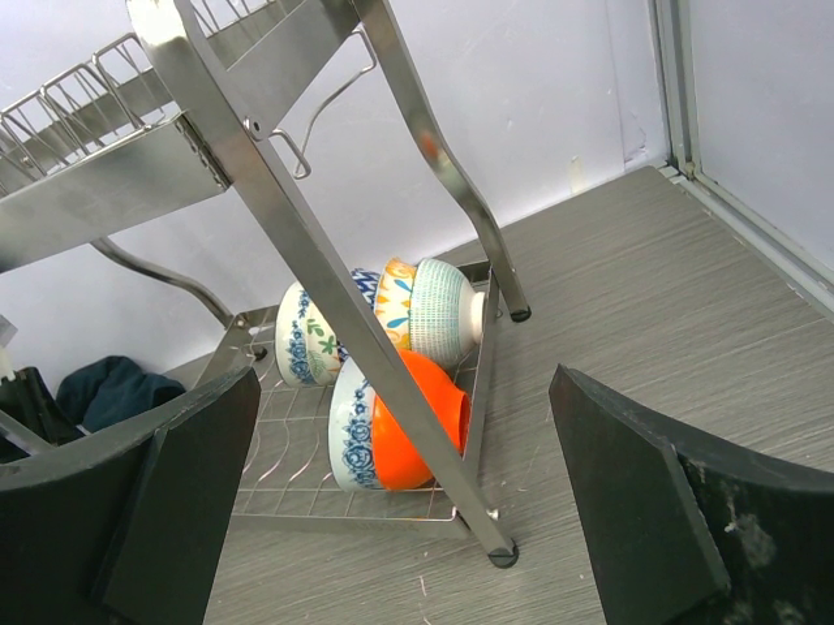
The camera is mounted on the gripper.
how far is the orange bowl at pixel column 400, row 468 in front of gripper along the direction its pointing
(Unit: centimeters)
Approximately 7.2 centimeters

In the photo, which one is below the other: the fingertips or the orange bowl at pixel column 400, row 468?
The orange bowl at pixel column 400, row 468

